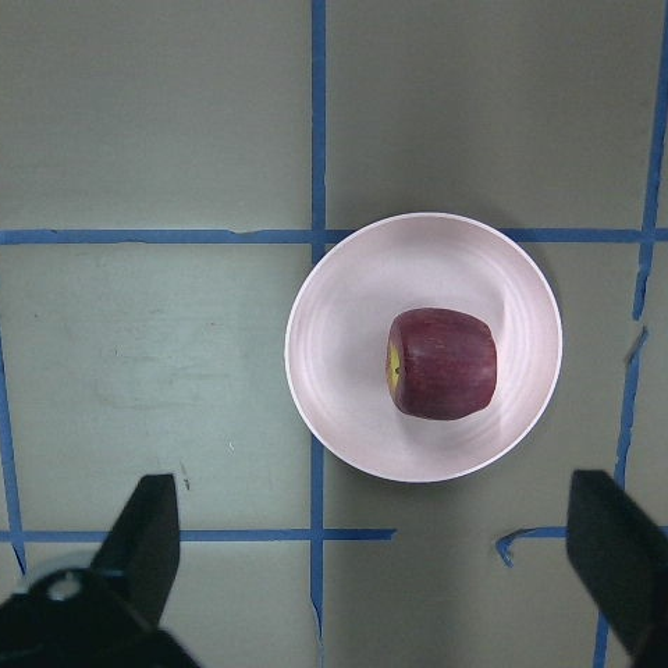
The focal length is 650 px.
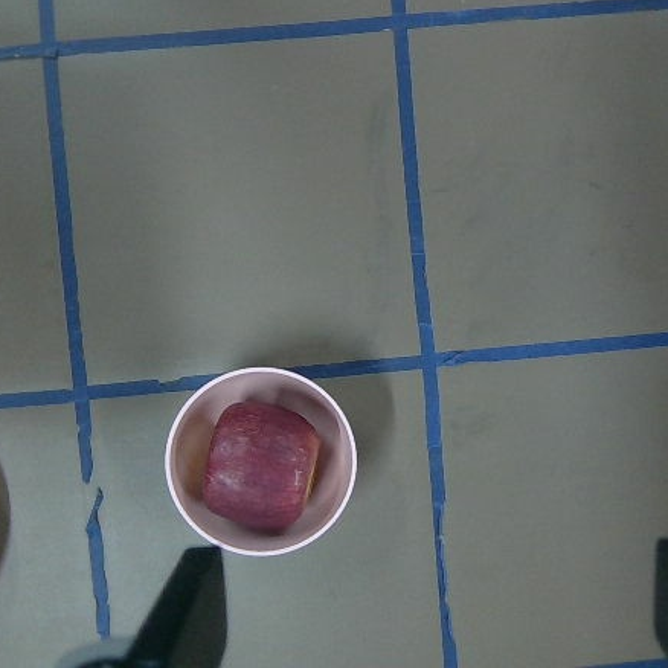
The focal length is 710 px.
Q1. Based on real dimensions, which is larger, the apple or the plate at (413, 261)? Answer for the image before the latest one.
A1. the plate

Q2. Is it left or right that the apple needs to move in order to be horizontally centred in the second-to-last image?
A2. left

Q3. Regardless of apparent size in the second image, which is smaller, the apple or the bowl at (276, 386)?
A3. the apple

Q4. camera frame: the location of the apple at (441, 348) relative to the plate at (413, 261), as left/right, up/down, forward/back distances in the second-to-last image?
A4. 9 millimetres to the right / 62 millimetres down / 61 millimetres back

